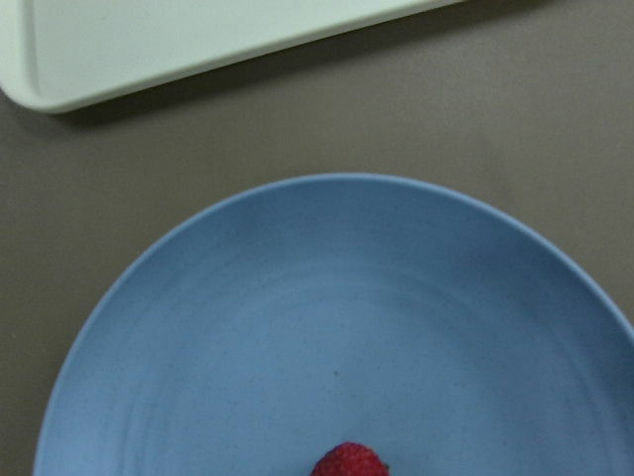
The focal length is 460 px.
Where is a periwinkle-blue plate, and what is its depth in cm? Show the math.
Position in the image: (379, 311)
Edges: (334, 175), (334, 444)
Apparent size = 444 - 175 = 269 px
Physical size ≈ 10.5 cm
Distance from the camera = focal length * physical size / apparent size = 460 * 10.5 / 269 = 18.0 cm
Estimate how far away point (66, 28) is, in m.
0.24
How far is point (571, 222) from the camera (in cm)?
18.6
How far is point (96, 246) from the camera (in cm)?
21.5
